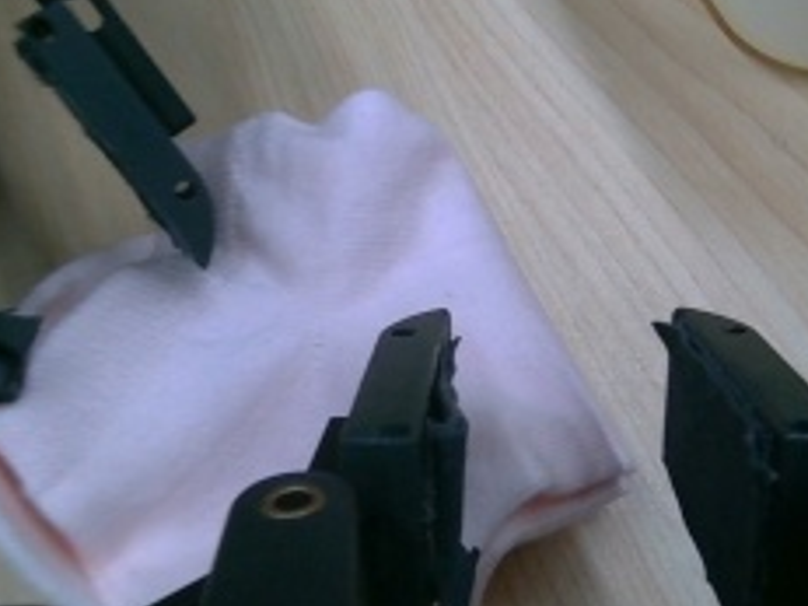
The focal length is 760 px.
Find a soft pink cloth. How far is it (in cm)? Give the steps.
Position in the image: (194, 369)
Edges: (8, 553), (513, 268)
Apparent size = √((513 − 8)² + (553 − 268)²) = 580 px
True size ≈ 7.6 cm
Distance = focal length × true size / apparent size = 760 × 7.6 / 580 = 10.0 cm
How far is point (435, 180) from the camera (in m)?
0.124
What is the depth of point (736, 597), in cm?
7.7
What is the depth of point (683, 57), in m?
0.181
